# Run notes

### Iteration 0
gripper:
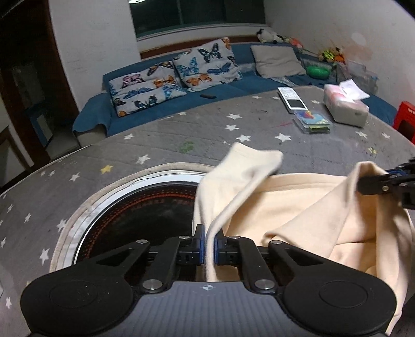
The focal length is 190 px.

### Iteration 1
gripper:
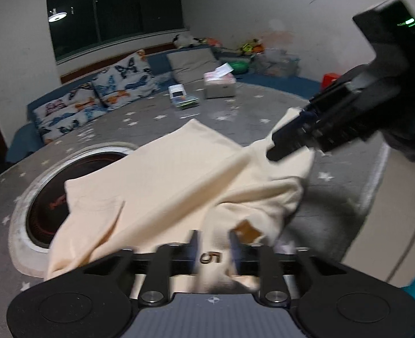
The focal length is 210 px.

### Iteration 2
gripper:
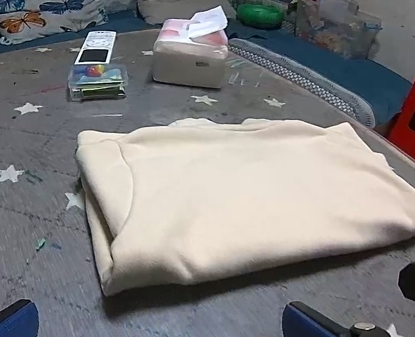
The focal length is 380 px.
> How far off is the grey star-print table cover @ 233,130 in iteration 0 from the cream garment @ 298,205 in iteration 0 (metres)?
0.201 meters
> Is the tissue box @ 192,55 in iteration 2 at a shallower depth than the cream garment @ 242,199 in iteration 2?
no
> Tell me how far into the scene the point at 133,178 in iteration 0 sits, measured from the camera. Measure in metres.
0.288 meters
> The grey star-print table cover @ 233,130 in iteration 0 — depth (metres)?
0.349 meters
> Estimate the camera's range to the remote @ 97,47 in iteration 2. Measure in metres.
0.509 meters
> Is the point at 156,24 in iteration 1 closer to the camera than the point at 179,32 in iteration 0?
no
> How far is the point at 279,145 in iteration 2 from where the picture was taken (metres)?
0.329 meters
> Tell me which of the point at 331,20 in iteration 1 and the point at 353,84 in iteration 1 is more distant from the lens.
the point at 331,20 in iteration 1
